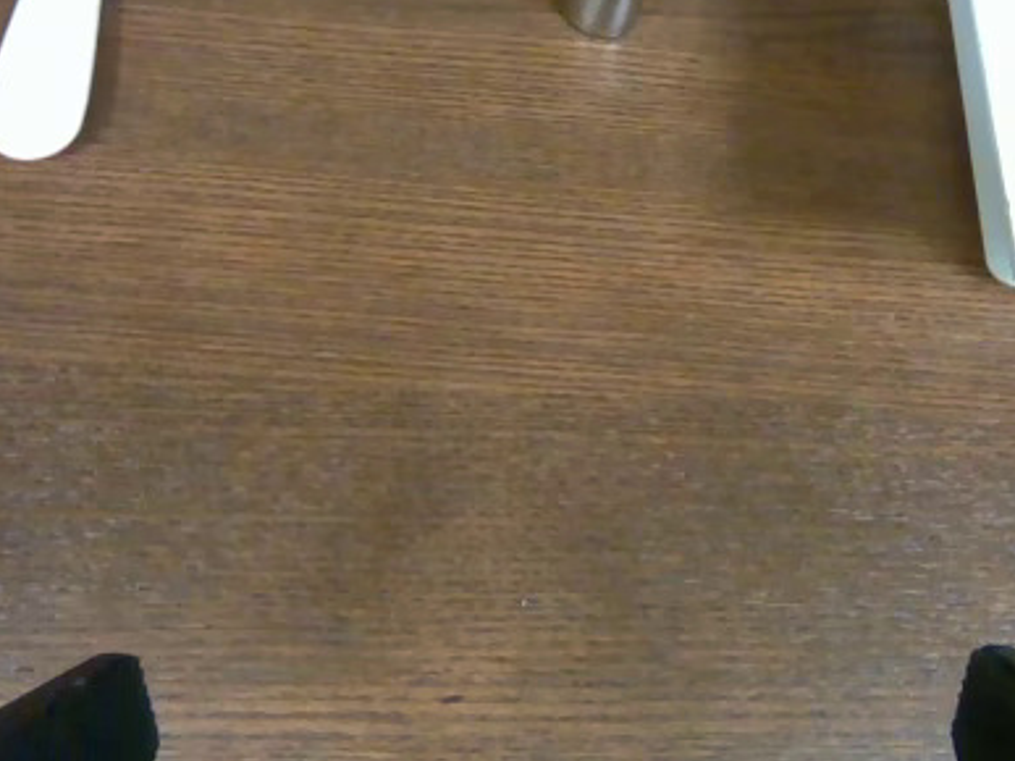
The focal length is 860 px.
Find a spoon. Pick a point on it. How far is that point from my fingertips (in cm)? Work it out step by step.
Where the fingertips would meet: at (552, 698), depth ≈ 9.5 cm
Spoon: at (38, 95), depth ≈ 19.5 cm
Ahead = object depth − fingertip depth = 19.5 − 9.5 = 10.0 cm
Right of the fingertips ≈ -12.0 cm
Down from the fingertips ≈ -10.3 cm
Distance = √(ahead² + right² + down²) = √(10.0² + (-12.0)² + (-10.3)²) = 18.7 cm
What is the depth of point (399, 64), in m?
0.209
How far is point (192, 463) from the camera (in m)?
0.176
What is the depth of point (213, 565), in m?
0.171
